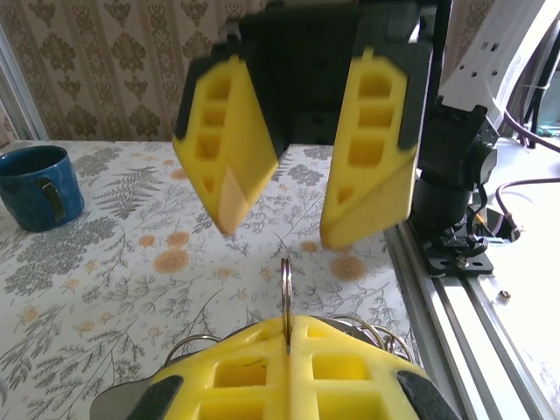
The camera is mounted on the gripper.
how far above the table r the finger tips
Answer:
18.9 cm.
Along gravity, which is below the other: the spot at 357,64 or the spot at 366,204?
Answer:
The spot at 366,204.
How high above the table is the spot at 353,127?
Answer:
23.0 cm.
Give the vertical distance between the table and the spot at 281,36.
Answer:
25.1 cm.
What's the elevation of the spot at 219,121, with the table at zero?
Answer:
22.5 cm.
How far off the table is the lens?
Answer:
27.0 cm.
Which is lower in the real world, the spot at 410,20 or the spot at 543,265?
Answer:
The spot at 543,265.
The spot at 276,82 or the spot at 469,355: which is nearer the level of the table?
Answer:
The spot at 469,355.
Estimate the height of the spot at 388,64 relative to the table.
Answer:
24.6 cm.
